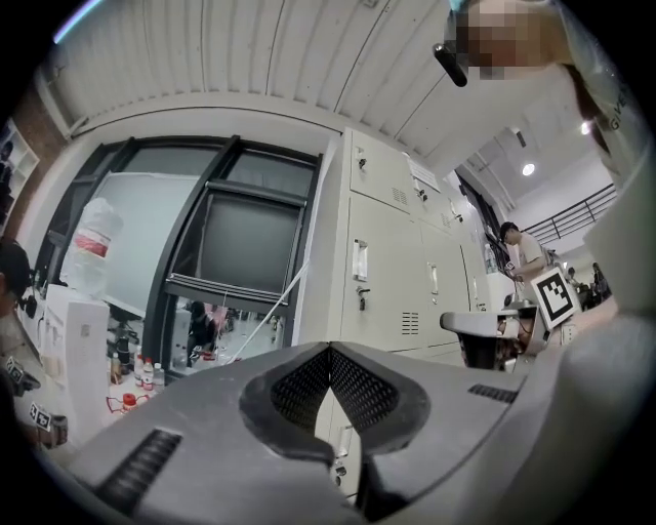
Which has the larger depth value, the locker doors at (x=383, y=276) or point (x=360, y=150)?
point (x=360, y=150)
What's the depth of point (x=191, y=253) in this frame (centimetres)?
97.8 cm
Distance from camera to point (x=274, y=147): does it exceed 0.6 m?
yep
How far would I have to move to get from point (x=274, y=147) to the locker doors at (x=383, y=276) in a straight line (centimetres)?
176.2 cm
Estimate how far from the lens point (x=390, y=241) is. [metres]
0.445 m
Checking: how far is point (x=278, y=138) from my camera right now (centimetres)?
130.9 cm
